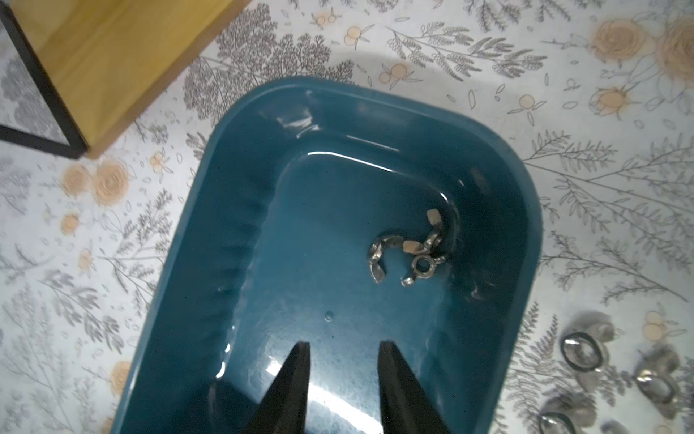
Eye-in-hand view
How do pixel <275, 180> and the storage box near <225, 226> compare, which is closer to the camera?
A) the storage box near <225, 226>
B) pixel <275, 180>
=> A)
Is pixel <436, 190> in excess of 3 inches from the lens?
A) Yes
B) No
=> A)
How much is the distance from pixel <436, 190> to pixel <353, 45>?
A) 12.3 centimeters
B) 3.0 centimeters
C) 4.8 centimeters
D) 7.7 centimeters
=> A)
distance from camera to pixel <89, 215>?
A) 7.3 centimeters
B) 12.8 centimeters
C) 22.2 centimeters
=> C)
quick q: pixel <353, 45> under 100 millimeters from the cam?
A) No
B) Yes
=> A)
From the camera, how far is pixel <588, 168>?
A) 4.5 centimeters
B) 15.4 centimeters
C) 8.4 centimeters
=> B)
